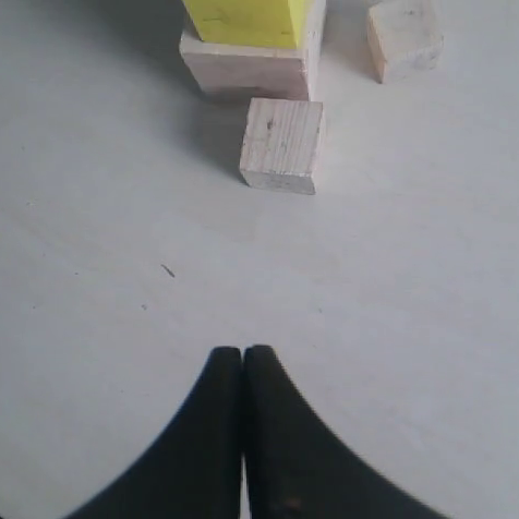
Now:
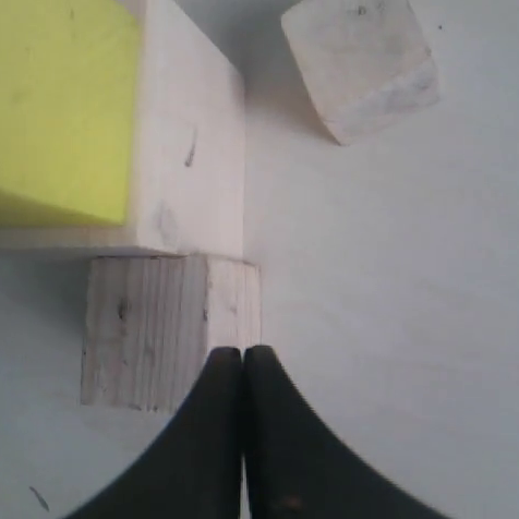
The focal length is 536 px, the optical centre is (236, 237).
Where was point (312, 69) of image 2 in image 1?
[385, 33]
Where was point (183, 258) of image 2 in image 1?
[309, 102]
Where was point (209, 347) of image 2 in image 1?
[317, 148]
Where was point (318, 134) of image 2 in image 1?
[368, 72]
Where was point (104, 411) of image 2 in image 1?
[213, 199]
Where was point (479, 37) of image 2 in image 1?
[455, 43]
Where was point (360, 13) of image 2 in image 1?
[411, 14]
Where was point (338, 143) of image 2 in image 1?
[380, 81]
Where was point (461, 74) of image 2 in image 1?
[444, 58]
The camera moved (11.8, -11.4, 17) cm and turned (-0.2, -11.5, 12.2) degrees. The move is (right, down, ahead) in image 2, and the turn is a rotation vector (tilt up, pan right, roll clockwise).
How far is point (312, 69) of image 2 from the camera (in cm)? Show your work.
Same point in image 1: (385, 33)
Lens distortion: small
Without the rotation = (385, 33) rotated by (0.2, 11.5, -12.2) degrees = (457, -25)
Shift in x = 457 - 312 = 145 px
Pixels from centre = 457 - 236 = 221 px
Depth = (focal length × move right - pixels from centre × move ahead) / shift = (536 × 11.8 - 221 × 17) / 145 = (6324.8 - 3757) / 145 = 2567.8 / 145 = 17.7 cm
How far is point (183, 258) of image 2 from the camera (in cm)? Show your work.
Same point in image 1: (309, 102)
Lens distortion: small
Without the rotation = (309, 102) rotated by (0.2, 11.5, -12.2) degrees = (390, 69)
Shift in x = 390 - 183 = 207 px
Pixels from centre = 390 - 236 = 154 px
Depth = (focal length × move right - pixels from centre × move ahead) / shift = (536 × 11.8 - 154 × 17) / 207 = (6324.8 - 2618) / 207 = 3706.8 / 207 = 17.9 cm
